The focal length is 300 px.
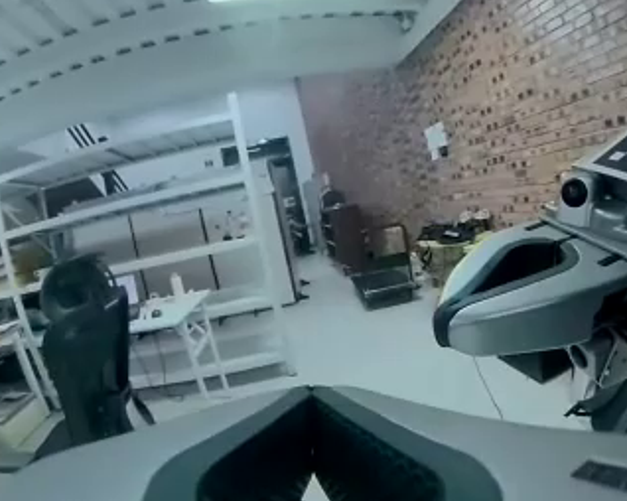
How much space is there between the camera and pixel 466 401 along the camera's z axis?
1.431 meters

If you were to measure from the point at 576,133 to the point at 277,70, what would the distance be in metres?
2.422

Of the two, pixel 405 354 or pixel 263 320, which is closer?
pixel 405 354

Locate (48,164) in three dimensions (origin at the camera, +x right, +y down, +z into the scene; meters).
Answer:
(-1.858, -0.571, 1.608)

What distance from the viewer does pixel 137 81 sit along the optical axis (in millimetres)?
2186

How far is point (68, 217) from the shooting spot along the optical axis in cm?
170.4

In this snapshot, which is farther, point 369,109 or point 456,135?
point 369,109

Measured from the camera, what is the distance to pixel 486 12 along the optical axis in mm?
1509

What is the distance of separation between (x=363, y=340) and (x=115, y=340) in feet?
6.226

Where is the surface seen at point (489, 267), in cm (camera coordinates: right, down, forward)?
(10.3, 1.1, 16.1)

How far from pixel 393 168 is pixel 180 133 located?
8.524 feet

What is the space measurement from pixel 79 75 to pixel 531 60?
3603mm

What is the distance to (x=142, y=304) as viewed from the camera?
1722 mm

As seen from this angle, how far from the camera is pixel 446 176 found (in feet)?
8.485

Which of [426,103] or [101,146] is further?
[426,103]

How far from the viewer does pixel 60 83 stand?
202.3cm

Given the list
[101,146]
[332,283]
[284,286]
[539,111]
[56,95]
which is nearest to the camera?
[539,111]

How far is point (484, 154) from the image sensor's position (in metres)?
2.039

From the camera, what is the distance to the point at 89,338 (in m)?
0.745

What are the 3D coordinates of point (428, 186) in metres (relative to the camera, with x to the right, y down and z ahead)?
(1.201, -0.657, 2.934)

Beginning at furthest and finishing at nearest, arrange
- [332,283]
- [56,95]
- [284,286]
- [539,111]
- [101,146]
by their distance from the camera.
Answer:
[332,283] → [284,286] → [56,95] → [101,146] → [539,111]

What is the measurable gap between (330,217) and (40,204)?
3.638m

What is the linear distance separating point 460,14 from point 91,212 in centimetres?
305.4
